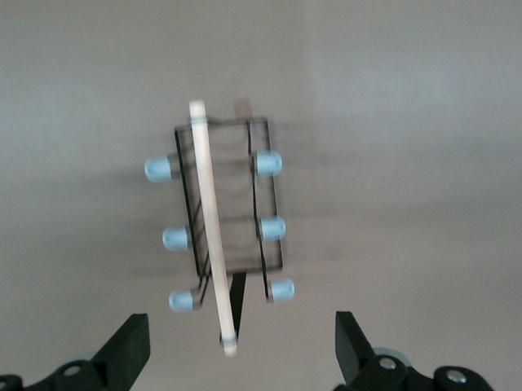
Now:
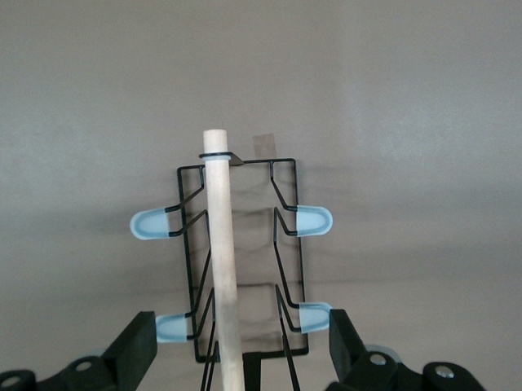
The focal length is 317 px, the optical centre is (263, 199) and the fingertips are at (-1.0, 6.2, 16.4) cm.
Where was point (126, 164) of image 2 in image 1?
[133, 126]
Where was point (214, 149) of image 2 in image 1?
[197, 117]
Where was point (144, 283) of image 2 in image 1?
[154, 218]
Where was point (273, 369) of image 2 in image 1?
[256, 282]
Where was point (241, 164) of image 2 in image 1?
[224, 123]
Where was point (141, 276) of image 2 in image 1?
[151, 212]
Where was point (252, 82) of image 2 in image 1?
[230, 54]
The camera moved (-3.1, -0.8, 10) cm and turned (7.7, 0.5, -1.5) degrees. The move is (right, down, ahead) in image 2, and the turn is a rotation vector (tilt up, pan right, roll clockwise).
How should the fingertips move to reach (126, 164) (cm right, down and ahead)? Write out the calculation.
Match in image 1: (133, 126)
Lens distortion: small
With the camera's turn undone = (133, 126) rotated by (-7.7, -0.5, 1.5) degrees = (134, 166)
Parallax in x = 134 − 126 = 8 px, too small to triangulate
Depth ≈ 35.4 cm
Right of the camera = (x − centre x) × depth ÷ focal length = (126 − 263) × 35.4 ÷ 317 = -15.3 cm
Down from the camera = (y − centre y) × depth ÷ focal length = (164 − 199) × 35.4 ÷ 317 = -3.9 cm
From the fingertips = (right, down, depth) − fingertips = (-15.3, -3.9, 35.4) − (-1.0, 6.2, 16.4) = (-14.3, -10.1, 19.0) cm
If I closed now, would that point be between the fingertips? no
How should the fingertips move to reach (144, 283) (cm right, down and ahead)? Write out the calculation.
Match in image 1: (154, 218)
Lens distortion: small, but there's too little parallax to triangulate reliably
Depth ≈ 36.4 cm
Right of the camera ≈ -13.7 cm
Down from the camera ≈ 9.8 cm
From the fingertips = (right, down, depth) − fingertips = (-13.7, 9.8, 36.4) − (-1.0, 6.2, 16.4) = (-12.7, 3.6, 20.0) cm
If I closed now, would that point be between the fingertips? no
